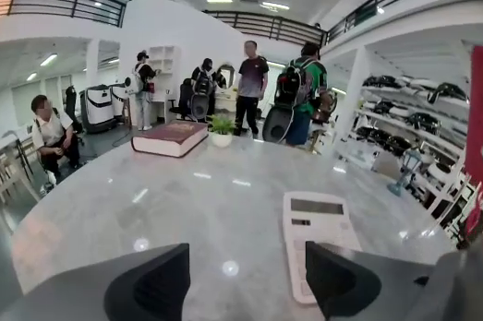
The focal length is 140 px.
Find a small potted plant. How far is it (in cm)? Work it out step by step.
Location: (222, 125)
Opposite edges: (222, 116), (222, 147)
Size in the image = 147 - 116 = 31 px
True size ≈ 9.5 cm
Depth = focal length * true size / size in the image = 140 * 9.5 / 31 = 42.9 cm
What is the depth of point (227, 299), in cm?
11.4
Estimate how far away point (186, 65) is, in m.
2.524
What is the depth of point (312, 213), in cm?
19.9
